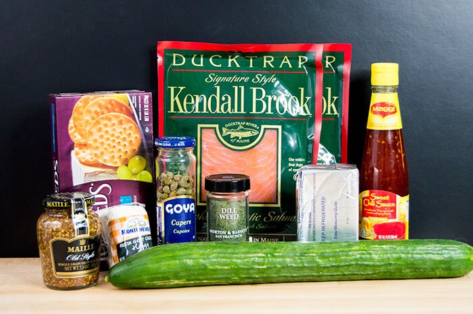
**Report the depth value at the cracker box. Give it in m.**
Somewhere near 1.096 m.

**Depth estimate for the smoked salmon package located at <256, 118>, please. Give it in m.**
That's 1.134 m.

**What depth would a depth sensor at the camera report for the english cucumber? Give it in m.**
Approximately 1.021 m.

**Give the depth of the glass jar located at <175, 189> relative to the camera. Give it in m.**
Roughly 1.078 m from the viewpoint.

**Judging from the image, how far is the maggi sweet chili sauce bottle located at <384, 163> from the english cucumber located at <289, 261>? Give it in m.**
It's about 0.172 m.

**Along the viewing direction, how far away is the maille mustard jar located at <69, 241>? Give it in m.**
I'd estimate 0.998 m.

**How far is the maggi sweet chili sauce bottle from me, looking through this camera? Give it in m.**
Roughly 1.091 m from the viewpoint.

